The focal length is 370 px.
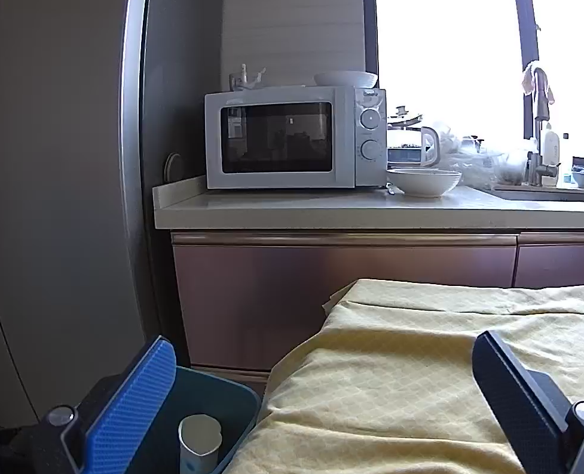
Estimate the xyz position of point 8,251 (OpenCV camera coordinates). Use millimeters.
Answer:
(-691, 37, 697)

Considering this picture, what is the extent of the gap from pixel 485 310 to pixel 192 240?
0.556m

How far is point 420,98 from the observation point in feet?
4.066

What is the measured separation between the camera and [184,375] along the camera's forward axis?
40.6 centimetres

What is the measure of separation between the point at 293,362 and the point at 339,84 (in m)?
0.767

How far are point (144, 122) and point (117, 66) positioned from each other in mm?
140

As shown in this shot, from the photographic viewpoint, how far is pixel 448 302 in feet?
1.447

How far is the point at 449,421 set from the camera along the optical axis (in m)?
0.234

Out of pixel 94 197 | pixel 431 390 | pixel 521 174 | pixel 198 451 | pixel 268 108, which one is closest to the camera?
pixel 431 390

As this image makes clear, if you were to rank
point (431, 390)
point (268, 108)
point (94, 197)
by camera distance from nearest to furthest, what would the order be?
point (431, 390) < point (94, 197) < point (268, 108)

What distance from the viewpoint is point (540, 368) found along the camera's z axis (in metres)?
0.274

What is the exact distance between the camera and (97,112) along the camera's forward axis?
0.597 meters

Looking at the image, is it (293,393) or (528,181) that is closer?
(293,393)

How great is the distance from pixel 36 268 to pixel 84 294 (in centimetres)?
15.3

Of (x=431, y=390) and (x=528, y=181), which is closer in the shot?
(x=431, y=390)

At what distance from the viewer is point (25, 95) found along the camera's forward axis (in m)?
0.605

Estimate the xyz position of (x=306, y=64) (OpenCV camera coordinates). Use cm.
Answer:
(4.3, -58.6, 115.3)

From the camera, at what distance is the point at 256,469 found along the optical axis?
0.675 feet

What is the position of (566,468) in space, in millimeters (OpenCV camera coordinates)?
(57, 51, 50)

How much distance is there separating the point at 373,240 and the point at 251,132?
41.2 cm

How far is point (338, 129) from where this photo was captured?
82.1 cm

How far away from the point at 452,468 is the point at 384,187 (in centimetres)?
80.1

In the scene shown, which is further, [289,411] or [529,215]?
[529,215]
